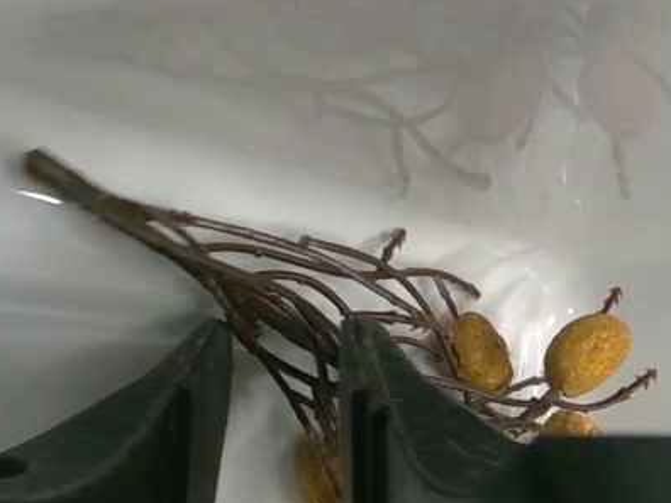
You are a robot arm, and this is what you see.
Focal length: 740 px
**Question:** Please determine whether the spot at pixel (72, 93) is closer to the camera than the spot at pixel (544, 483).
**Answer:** No.

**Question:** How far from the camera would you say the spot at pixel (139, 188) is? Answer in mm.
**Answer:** 149 mm.

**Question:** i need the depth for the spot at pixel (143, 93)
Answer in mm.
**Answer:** 147 mm.

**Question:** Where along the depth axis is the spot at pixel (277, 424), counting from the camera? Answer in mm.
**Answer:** 168 mm.

